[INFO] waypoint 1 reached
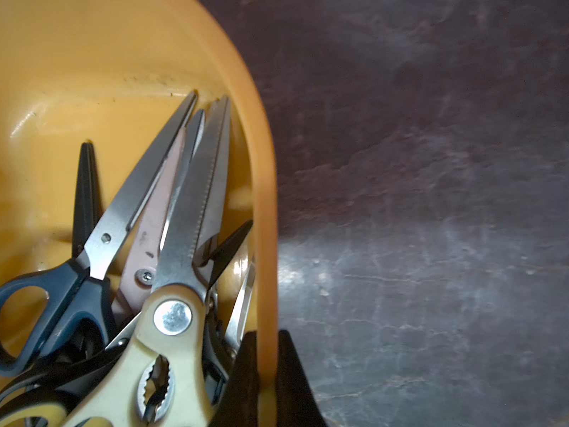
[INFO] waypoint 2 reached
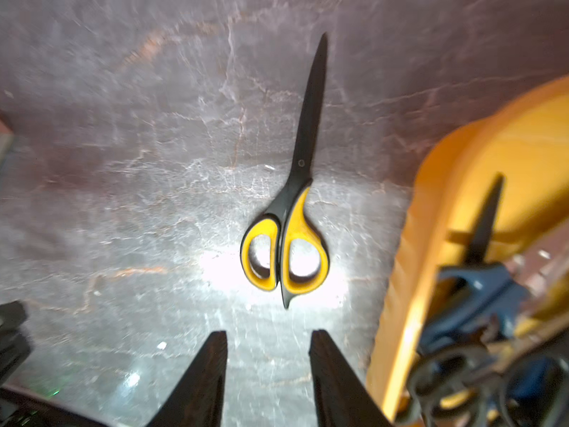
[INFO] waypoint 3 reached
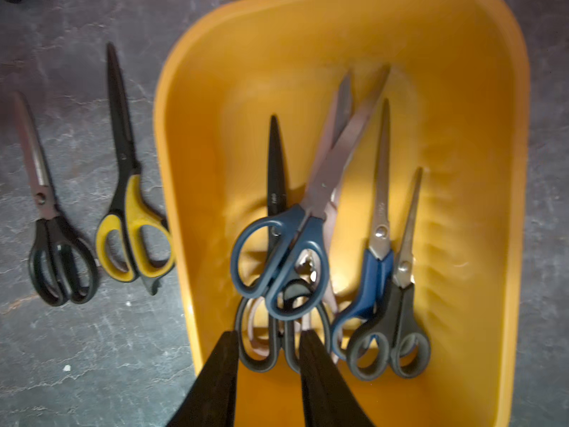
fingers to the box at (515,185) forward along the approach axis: 3.5 centimetres
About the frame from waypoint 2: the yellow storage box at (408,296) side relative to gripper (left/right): right
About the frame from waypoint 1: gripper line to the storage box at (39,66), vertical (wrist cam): up by 9.5 centimetres
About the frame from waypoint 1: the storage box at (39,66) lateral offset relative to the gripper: left by 11.3 centimetres
